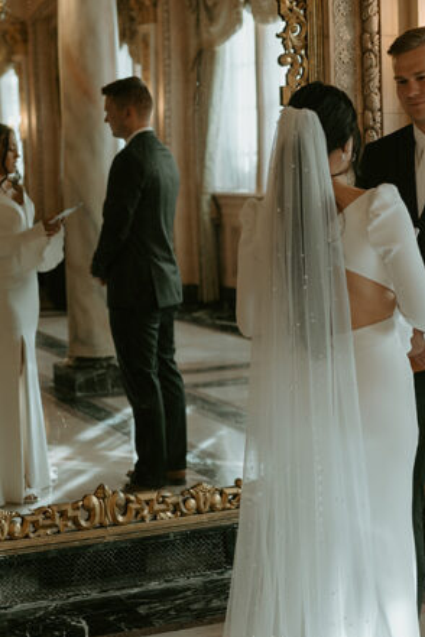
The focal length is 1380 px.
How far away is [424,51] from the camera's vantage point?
3592 mm

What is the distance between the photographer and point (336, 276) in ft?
9.86

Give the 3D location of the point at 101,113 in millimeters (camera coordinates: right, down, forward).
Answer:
(-364, -677, 4534)

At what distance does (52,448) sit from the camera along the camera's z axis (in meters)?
4.60

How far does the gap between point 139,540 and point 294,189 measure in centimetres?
206

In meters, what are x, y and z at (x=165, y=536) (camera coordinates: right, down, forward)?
(-0.16, 0.74, 4.73)

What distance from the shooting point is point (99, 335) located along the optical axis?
15.3ft

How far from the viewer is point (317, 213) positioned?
296cm

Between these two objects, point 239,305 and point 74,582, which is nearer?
point 239,305

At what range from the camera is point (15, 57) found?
4.43m

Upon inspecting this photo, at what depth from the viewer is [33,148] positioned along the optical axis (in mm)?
4478

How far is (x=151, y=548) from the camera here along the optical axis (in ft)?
15.5

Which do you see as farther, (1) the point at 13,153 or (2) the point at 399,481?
(1) the point at 13,153

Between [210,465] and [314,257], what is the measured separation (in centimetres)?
197

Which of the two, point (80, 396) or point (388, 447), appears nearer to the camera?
point (388, 447)

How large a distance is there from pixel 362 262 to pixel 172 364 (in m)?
1.72

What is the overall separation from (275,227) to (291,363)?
0.99 feet

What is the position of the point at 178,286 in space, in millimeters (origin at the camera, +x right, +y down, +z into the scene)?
(-113, -107, 4619)

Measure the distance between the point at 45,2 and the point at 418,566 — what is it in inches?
84.7

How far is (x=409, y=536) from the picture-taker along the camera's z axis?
128 inches

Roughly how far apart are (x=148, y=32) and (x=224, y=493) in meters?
1.60
